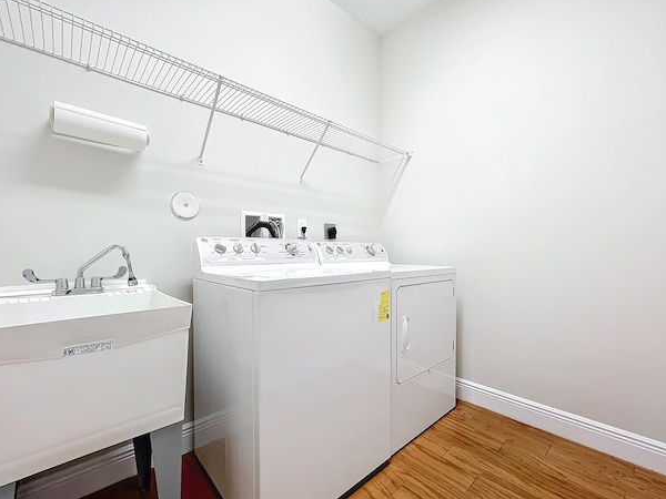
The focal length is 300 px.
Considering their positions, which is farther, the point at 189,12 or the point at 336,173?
the point at 336,173

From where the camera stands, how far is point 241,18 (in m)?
1.69

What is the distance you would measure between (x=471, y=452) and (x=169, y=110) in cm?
225

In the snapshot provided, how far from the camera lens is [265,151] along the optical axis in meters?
1.79

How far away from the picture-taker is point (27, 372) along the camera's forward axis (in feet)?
2.22

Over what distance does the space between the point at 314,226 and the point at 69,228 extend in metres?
1.26

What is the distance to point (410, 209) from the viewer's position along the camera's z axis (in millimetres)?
2325

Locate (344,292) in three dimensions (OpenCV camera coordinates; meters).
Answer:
(0.05, 0.17, 1.19)

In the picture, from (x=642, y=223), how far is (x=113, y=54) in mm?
2495

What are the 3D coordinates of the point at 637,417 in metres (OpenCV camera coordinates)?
(1.43, 0.79, 1.39)

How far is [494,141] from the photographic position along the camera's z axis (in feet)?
6.13

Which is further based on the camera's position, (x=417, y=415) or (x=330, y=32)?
(x=330, y=32)

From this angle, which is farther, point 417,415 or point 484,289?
point 484,289

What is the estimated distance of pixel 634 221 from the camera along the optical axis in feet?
4.61

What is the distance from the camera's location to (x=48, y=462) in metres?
0.72

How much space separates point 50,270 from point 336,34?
7.45 feet

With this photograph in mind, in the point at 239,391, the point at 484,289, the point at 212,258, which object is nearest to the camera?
the point at 239,391

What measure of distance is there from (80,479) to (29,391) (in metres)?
0.90

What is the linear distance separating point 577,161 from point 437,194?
79cm

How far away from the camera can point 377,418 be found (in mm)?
1326

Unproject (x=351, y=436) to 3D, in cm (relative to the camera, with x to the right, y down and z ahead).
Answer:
(8, 77, 121)

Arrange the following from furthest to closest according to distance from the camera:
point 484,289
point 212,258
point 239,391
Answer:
1. point 484,289
2. point 212,258
3. point 239,391

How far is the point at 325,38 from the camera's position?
6.98 feet
